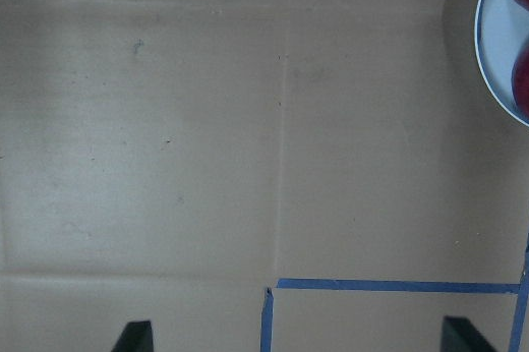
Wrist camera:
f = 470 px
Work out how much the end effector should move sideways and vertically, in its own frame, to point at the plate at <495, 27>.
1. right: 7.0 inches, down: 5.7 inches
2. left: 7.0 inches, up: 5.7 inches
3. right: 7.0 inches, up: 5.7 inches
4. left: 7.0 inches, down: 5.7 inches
3
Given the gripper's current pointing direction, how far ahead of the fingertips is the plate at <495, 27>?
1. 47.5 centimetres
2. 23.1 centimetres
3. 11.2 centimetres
2
